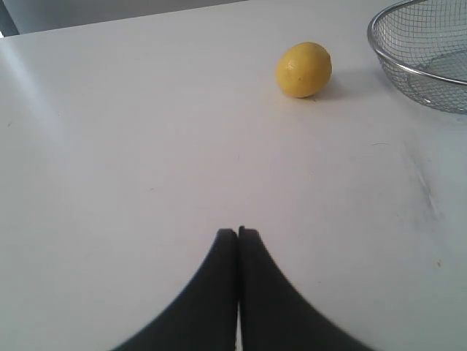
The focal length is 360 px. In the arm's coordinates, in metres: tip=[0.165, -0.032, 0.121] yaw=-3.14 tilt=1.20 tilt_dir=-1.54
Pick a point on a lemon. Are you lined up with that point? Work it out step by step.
Lemon: pixel (304, 69)
Where the gripper would land, going straight down: below the image
Offset right in the image ~ 0.066 m
Offset up in the image ~ 0.272 m
Image right, in the arm's axes = (cos(yaw), sin(yaw)) = (cos(-3.14), sin(-3.14)) = (-1.000, -0.002)
Image up, in the arm's axes = (-sin(yaw), cos(yaw)) = (0.002, -1.000)
Move = offset right * image right + offset up * image up = 0.066 * (-1.000, -0.002) + 0.272 * (0.002, -1.000) = (-0.065, -0.272) m
Target = tip + move = (0.165, -0.032) + (-0.065, -0.272) = (0.100, -0.304) m
Distance to move = sqrt((-0.065)**2 + (-0.272)**2) = 0.280 m
Lined up (within 0.02 m)? 0.280 >= 0.02, so no
